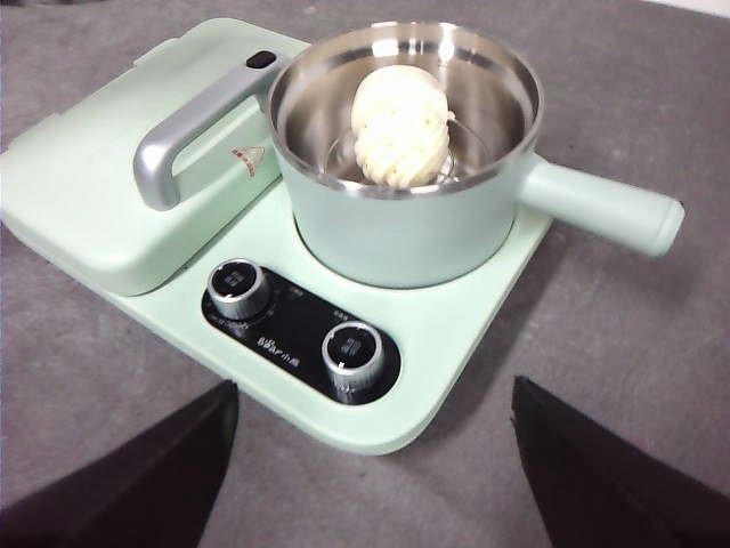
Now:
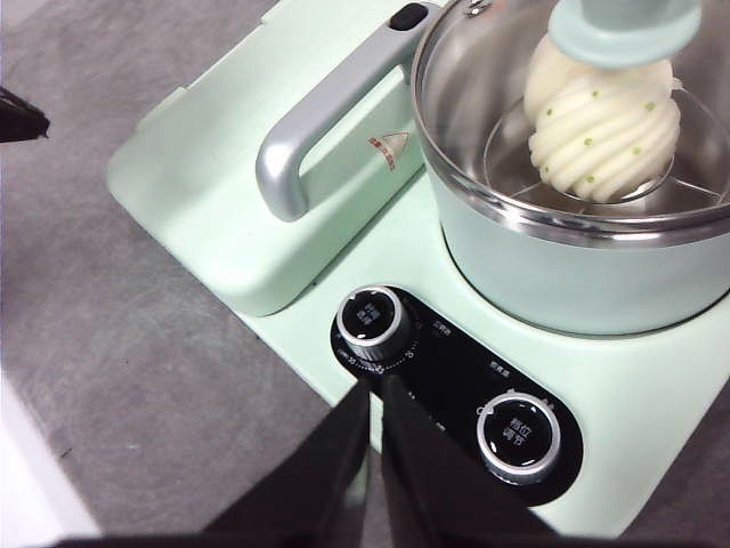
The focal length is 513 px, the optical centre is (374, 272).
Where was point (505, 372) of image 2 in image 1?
[345, 317]
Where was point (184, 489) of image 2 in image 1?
[56, 468]
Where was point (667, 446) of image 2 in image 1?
[456, 353]
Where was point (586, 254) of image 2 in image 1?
[386, 206]
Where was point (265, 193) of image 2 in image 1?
[140, 185]
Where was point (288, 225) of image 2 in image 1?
[160, 214]
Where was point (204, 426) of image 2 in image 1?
[76, 411]
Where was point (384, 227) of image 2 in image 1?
[247, 222]
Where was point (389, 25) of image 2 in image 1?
[246, 65]
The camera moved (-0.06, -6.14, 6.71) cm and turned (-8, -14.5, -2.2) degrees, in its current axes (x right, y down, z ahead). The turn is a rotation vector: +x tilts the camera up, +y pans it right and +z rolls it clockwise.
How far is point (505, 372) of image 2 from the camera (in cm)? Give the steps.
Same point in image 1: (345, 317)
Lens distortion: small
Without the rotation = (345, 317) rotated by (8, 14.5, 2.2) degrees = (476, 246)
Parallax in y = 246 - 372 = -126 px
Pixels from centre = 246 - 272 = -26 px
Depth = (focal length * move down - pixels from centre * move ahead) / parallax = (513 * (-6.14) - (-26) * 6.71) / (-126) = (-3149.82 - (-174.46)) / (-126) = -2975.36 / (-126) = 23.6 cm
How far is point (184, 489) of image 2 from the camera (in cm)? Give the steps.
Same point in image 1: (56, 468)
Lens distortion: small
Without the rotation = (56, 468) rotated by (8, 14.5, 2.2) degrees = (218, 365)
Parallax in y = 365 - 489 = -124 px
Pixels from centre = 365 - 272 = 93 px
Depth = (focal length * move down - pixels from centre * move ahead) / parallax = (513 * (-6.14) - 93 * 6.71) / (-124) = (-3149.82 - 624.03) / (-124) = -3773.85 / (-124) = 30.4 cm
